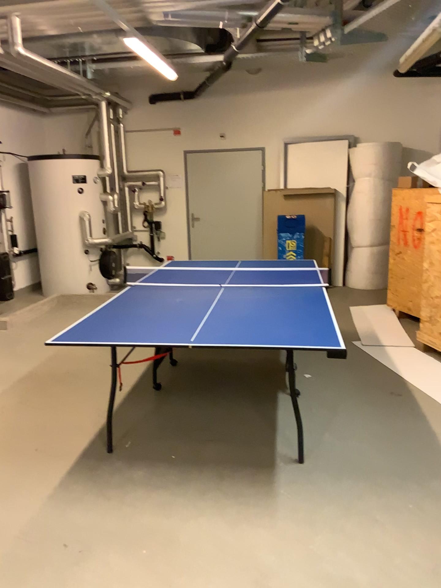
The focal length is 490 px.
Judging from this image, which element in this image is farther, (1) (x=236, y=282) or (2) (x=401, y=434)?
(1) (x=236, y=282)

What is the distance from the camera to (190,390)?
3703mm

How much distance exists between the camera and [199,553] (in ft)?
6.77

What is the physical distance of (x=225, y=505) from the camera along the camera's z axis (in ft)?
7.75

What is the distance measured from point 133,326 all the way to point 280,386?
1.52 meters

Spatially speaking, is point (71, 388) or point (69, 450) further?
point (71, 388)

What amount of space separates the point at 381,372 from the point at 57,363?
2.77 m

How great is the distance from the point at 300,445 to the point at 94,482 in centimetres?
113

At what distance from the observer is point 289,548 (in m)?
2.08

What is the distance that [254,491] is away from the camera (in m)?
2.46

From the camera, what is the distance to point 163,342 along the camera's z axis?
240 centimetres

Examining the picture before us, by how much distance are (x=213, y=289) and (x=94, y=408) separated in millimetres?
1189

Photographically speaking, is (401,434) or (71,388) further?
(71,388)

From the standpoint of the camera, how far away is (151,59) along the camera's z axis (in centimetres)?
474

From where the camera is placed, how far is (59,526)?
2.25 metres

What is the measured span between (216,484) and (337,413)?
1.10 m

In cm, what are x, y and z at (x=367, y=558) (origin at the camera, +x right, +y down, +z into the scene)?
(61, 111, 201)

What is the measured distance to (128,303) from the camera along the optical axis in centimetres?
322

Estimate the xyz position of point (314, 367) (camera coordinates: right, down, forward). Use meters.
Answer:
(0.80, 0.67, 4.09)

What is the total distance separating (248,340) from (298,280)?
141 centimetres

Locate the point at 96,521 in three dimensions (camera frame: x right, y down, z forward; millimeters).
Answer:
(-573, 1089, 2273)
